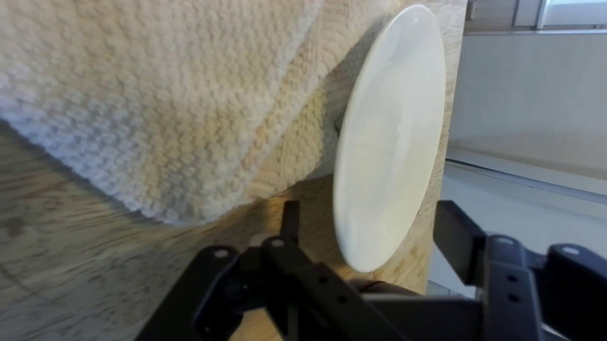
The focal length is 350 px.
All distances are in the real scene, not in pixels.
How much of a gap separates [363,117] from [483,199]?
3.406 ft

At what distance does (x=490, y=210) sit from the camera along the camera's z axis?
1.10 metres

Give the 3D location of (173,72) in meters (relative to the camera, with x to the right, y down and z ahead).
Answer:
(-0.041, -0.031, 0.108)

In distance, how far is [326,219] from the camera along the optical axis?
22.6 cm

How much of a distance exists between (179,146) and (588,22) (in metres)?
1.96

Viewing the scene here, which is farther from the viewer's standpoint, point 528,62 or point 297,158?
point 528,62

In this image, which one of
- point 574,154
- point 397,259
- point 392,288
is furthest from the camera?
point 574,154

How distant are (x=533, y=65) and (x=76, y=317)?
1147 mm

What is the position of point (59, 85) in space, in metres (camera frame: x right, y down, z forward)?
(-0.063, -0.022, 0.090)

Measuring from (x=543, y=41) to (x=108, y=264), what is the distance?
1.15 metres

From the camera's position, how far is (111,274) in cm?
13.0

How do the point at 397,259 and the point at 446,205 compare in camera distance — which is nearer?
the point at 446,205

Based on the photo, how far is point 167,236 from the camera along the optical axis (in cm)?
14.4

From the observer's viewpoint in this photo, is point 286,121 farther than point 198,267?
Yes

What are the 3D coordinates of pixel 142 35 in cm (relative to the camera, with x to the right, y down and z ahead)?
(-4.6, -3.9, 9.9)

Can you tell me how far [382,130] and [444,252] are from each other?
10.6 centimetres

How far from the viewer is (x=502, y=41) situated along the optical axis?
3.270 feet

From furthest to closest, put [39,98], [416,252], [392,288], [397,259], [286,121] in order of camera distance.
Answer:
[416,252] > [397,259] > [392,288] > [286,121] > [39,98]

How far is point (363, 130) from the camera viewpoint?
0.708ft

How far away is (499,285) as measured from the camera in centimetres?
9.1

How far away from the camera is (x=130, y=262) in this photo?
13.5 centimetres

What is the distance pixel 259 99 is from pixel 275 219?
0.08 metres

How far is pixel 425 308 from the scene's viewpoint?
92 millimetres
